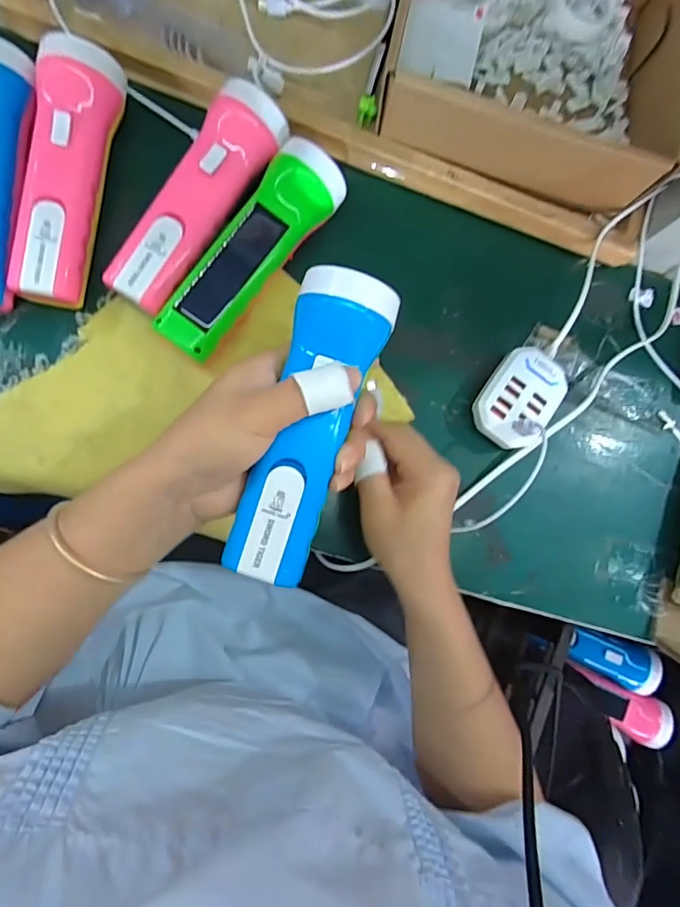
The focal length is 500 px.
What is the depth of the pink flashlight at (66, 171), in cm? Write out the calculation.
Edges: (86, 39), (49, 305)
Real size ≈ 17.8 cm
Size in pixels = √((86 - 49)² + (305 - 39)²) = 269 px
Distance from the camera = focal length · real size / size in pixels = 500 · 17.8 / 269 = 33.1 cm
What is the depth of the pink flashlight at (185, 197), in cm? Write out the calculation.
Edges: (266, 94), (129, 301)
Real size ≈ 16.9 cm
Size in pixels = √((266 - 129)² + (301 - 94)²) = 248 px
Distance from the camera = focal length · real size / size in pixels = 500 · 16.9 / 248 = 34.1 cm
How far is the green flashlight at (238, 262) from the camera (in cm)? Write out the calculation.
Edges: (327, 154), (181, 349)
Real size ≈ 16.9 cm
Size in pixels = √((327 - 181)² + (349 - 154)²) = 244 px
Distance from the camera = focal length · real size / size in pixels = 500 · 16.9 / 244 = 34.6 cm
